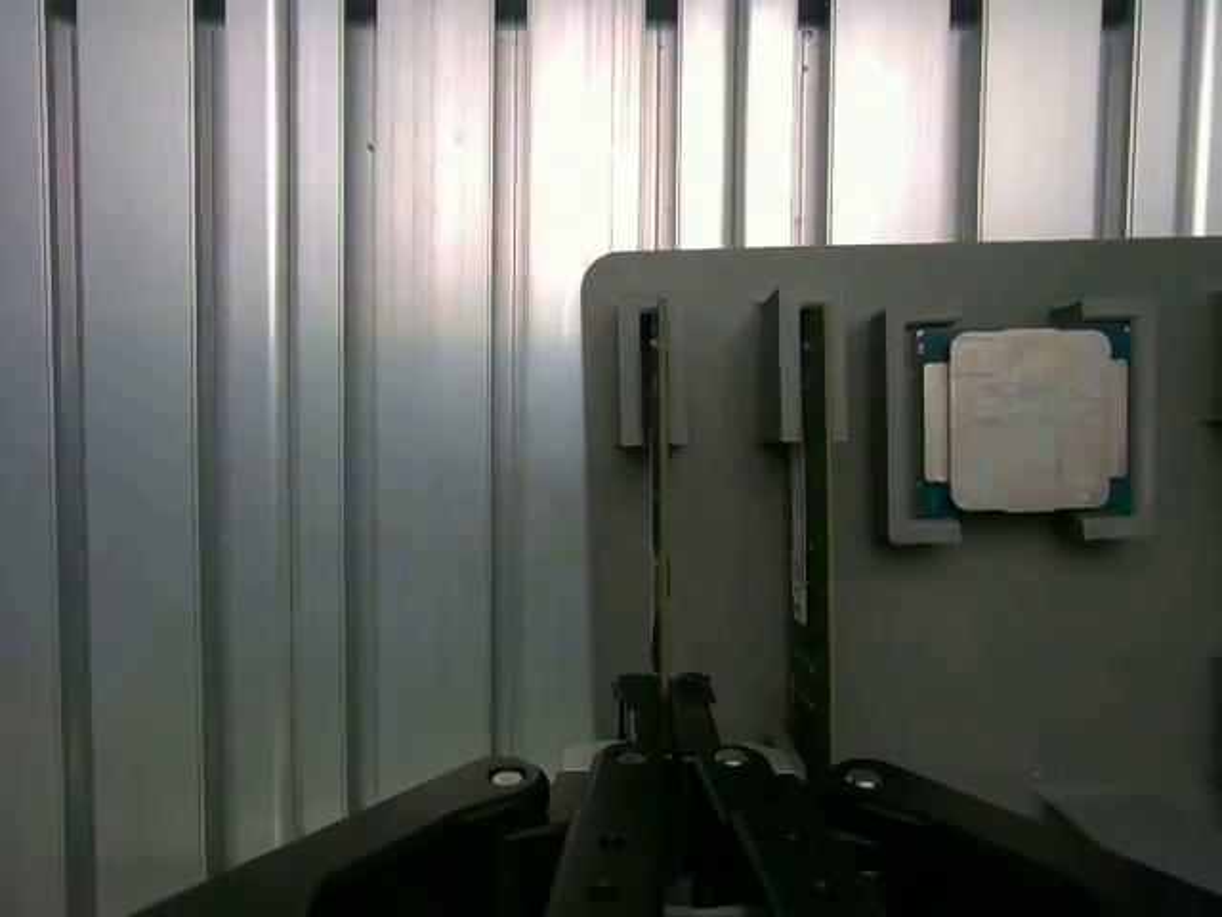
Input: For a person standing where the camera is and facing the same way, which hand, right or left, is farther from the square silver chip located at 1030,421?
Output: Left.
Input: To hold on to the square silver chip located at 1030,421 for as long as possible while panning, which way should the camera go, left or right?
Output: Right.
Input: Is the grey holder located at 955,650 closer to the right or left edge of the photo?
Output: Right.
